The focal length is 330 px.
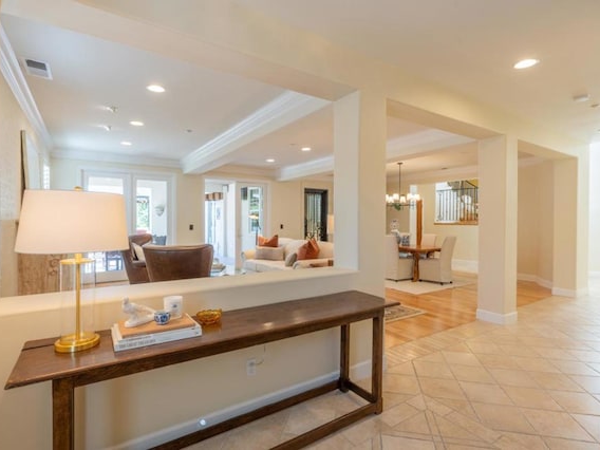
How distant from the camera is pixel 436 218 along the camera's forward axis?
367 inches

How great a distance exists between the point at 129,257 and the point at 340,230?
3263mm

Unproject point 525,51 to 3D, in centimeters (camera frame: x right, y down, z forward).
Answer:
(170, -131, 247)

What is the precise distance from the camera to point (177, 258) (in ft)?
10.6

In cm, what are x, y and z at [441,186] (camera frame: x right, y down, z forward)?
(405, -111, 940)

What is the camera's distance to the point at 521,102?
3.51 metres

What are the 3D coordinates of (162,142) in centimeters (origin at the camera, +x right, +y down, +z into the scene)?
(-224, -134, 526)

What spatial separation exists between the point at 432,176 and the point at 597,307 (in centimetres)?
441

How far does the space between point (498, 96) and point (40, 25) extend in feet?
12.8

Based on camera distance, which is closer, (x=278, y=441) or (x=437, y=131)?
(x=278, y=441)

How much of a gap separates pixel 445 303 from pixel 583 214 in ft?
9.17

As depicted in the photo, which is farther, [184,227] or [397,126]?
[184,227]

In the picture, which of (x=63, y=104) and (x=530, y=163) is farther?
(x=530, y=163)

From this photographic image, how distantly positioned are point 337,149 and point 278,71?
0.79 meters

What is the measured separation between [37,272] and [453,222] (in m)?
8.90

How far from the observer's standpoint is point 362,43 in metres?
2.35

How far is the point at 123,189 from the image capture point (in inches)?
258

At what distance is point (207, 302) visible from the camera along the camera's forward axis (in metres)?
1.85

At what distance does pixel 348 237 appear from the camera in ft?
8.40

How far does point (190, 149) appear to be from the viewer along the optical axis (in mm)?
5842

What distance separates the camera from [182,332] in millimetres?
1449

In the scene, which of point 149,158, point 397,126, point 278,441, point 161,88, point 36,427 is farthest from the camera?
point 149,158

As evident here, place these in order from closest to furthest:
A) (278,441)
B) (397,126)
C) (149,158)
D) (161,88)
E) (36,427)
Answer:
1. (36,427)
2. (278,441)
3. (161,88)
4. (397,126)
5. (149,158)
